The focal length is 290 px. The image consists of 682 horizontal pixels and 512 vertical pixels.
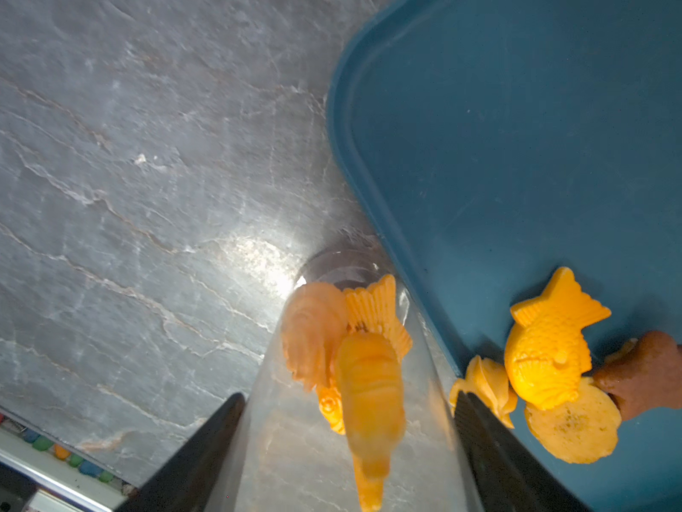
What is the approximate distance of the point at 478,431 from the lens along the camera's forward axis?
0.082 metres

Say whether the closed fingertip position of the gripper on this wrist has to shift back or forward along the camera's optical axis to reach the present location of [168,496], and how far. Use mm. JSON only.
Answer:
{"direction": "back", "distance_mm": 31}

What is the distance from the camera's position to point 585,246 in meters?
0.130

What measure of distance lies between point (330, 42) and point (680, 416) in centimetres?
26.0

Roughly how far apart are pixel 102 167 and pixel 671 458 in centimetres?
34.7

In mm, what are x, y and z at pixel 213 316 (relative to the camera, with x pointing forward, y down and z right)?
(159, 30, -69)

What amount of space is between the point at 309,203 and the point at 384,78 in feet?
0.191

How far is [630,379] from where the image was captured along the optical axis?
129 mm

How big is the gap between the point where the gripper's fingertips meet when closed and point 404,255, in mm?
69

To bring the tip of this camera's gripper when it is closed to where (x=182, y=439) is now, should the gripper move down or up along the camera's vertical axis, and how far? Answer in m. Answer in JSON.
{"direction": "down", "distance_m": 0.063}

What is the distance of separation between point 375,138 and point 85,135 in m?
0.130

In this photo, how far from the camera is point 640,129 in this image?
0.367 feet

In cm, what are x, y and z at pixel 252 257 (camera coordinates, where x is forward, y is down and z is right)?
(14.6, 0.0, -4.4)

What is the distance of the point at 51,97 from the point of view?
12.7cm

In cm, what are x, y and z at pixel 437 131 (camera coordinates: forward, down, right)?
(11.8, -4.9, 4.1)

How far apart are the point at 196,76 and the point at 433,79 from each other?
0.320 feet

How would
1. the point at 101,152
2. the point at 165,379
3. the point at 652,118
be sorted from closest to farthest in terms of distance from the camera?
the point at 652,118 < the point at 101,152 < the point at 165,379

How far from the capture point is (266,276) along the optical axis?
0.488 ft

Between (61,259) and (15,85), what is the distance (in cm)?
7.5

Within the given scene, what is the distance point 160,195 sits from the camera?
13.9 centimetres

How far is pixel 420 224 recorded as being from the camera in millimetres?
132

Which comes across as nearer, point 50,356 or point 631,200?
point 631,200

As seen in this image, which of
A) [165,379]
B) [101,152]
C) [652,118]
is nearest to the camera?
[652,118]

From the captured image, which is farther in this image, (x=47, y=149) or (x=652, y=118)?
(x=47, y=149)

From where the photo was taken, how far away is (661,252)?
128mm

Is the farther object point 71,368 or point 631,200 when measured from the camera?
point 71,368

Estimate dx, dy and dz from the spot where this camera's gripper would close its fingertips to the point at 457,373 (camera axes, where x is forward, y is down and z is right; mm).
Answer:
(53, 9, 57)
